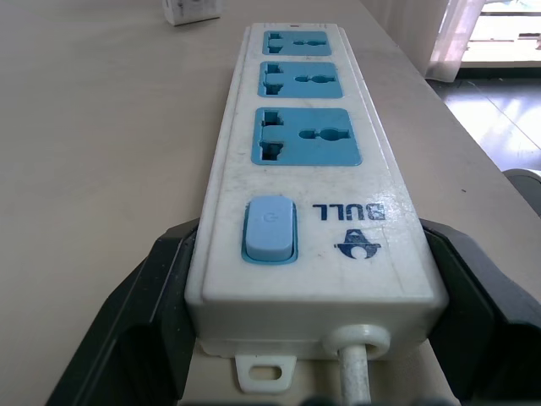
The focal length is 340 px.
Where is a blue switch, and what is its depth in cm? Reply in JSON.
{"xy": [269, 227], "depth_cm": 7.8}
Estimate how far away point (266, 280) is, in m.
0.072
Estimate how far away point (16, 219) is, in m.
0.125
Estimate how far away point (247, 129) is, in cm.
11.3
